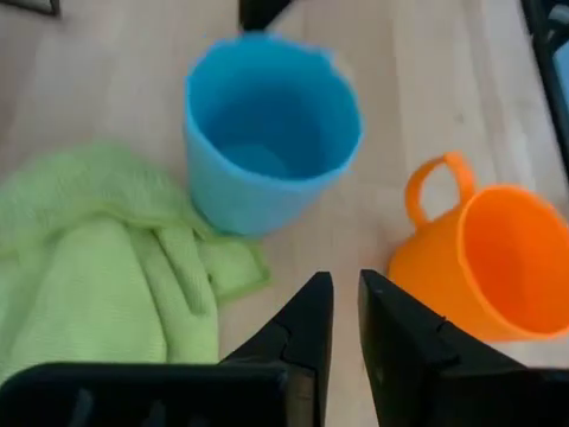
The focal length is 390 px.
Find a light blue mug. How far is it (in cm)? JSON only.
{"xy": [273, 118], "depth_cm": 24.3}
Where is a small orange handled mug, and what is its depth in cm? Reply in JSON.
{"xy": [488, 262], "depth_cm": 26.2}
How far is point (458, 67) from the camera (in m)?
0.392
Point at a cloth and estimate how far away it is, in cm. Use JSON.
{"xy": [81, 271], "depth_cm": 19.1}
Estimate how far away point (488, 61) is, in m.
0.412
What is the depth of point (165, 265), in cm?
21.0
